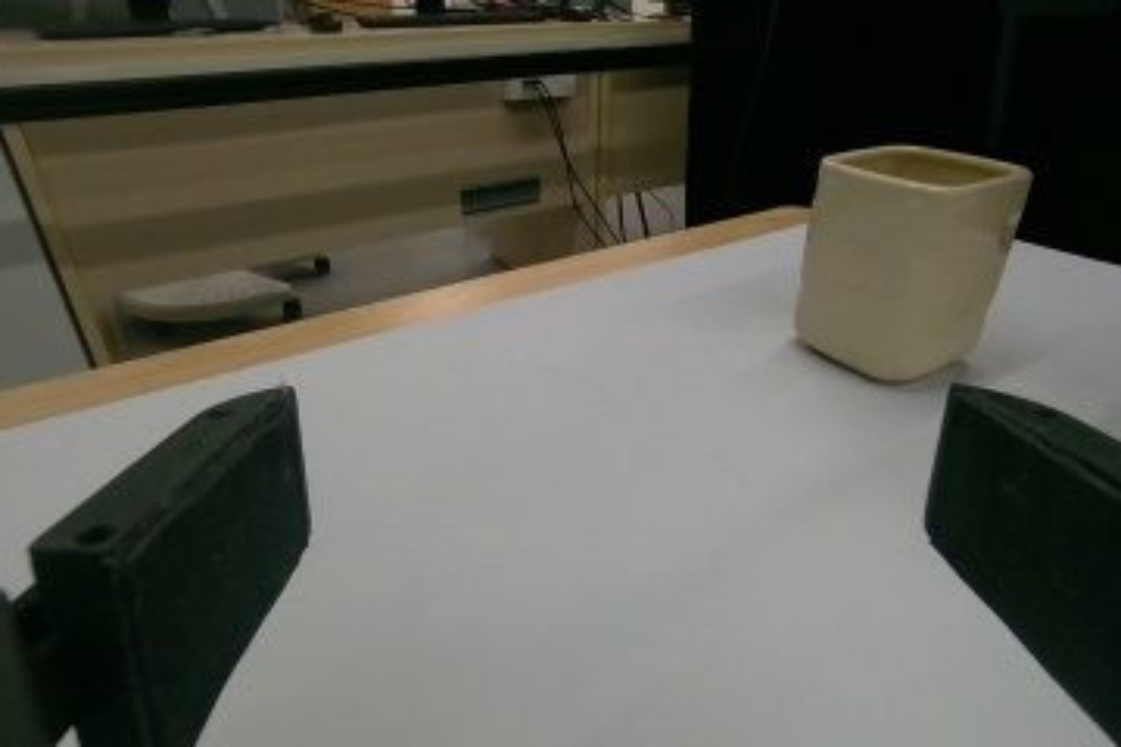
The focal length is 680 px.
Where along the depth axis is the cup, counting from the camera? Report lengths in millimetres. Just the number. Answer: 321
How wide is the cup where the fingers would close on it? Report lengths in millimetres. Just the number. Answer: 98
